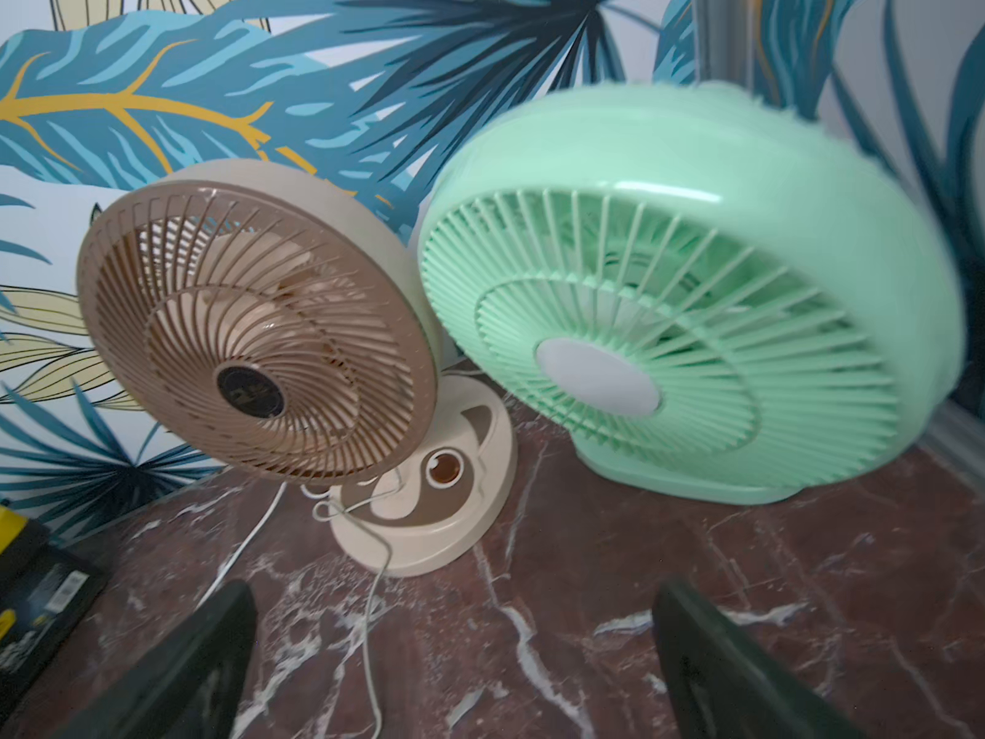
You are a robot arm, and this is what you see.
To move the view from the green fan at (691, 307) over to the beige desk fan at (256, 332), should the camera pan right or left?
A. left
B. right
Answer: A.
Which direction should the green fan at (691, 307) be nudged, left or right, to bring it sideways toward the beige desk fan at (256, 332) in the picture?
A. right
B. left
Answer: B.
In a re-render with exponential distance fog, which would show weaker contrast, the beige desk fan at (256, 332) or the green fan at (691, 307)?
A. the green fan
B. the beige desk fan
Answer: B.
